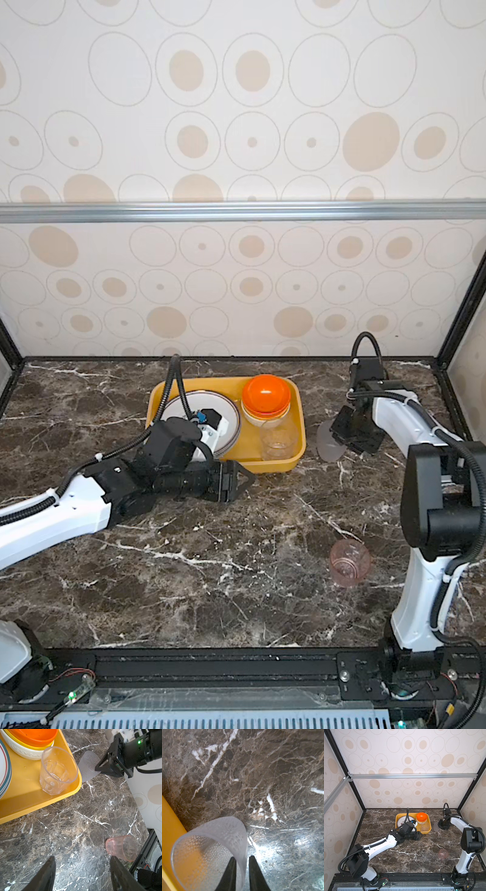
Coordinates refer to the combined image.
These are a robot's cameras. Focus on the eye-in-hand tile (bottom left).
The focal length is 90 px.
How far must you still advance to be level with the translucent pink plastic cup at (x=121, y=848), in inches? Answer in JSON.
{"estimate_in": 5}
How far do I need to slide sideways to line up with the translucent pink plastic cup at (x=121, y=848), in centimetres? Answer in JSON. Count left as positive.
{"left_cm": -12}
